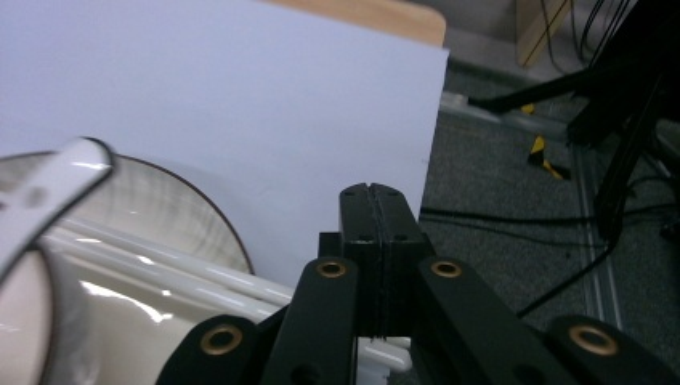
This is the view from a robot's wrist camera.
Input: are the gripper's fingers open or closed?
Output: they're closed, with the two fingertips pressed together.
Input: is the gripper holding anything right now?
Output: no, there's nothing visible between its fingers.
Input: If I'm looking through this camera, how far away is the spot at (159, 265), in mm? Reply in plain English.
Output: Close to 127 millimetres.
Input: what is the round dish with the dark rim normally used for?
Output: it's normally used for serving or eating food.
